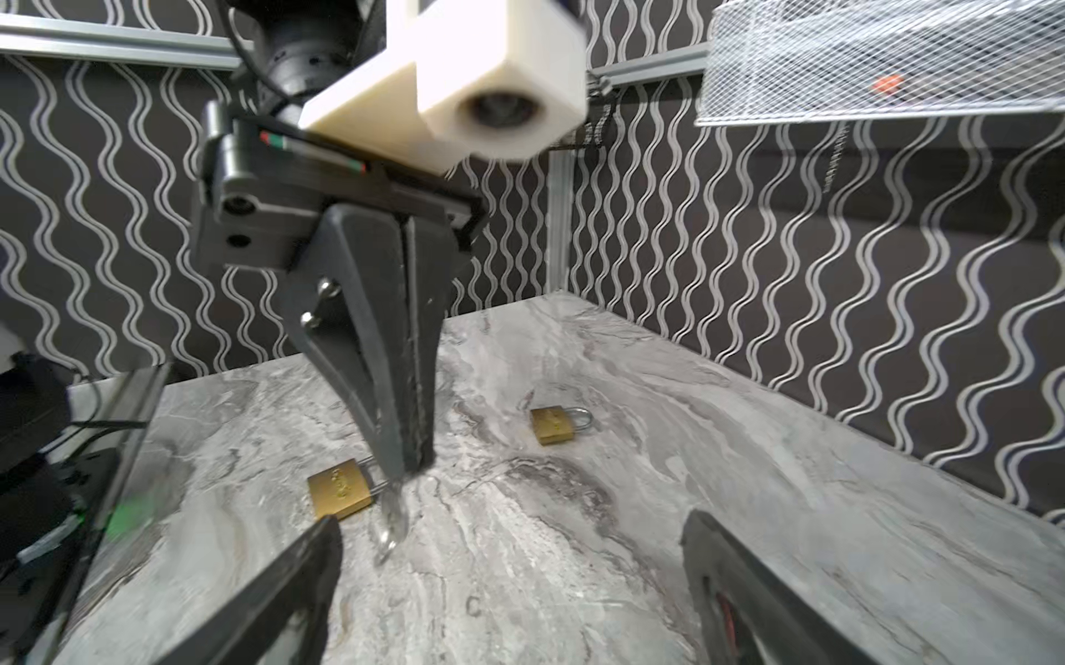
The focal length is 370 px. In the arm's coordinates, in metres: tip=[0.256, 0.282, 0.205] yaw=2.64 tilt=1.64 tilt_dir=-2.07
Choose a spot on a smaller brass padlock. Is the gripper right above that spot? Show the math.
Smaller brass padlock: at (556, 428)
Spot straight below the gripper: below the picture
Offset right in the picture ≈ 0.054 m
Offset up in the picture ≈ 0.272 m
Picture right, in the arm's axes = (cos(yaw), sin(yaw)) = (cos(2.64), sin(2.64)) = (-0.877, 0.481)
Picture up, in the arm's axes = (-sin(yaw), cos(yaw)) = (-0.481, -0.877)
Move = offset right * picture right + offset up * picture up = 0.054 * (-0.877, 0.481) + 0.272 * (-0.481, -0.877) = (-0.178, -0.213) m
Target = tip + move = (0.256, 0.282) + (-0.178, -0.213) = (0.078, 0.069) m
Distance to move = sqrt((-0.178)^2 + (-0.213)^2) = 0.278 m
Lined up (within 0.02 m)? 0.278 >= 0.02, so no
